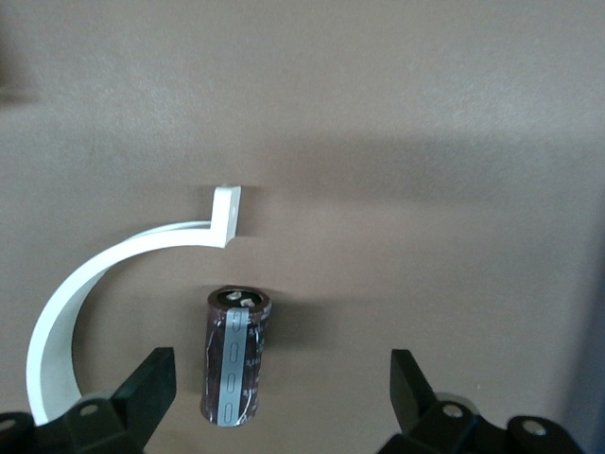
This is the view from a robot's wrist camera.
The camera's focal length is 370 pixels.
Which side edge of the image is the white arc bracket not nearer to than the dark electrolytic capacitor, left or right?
right

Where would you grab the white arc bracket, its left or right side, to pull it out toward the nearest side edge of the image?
left

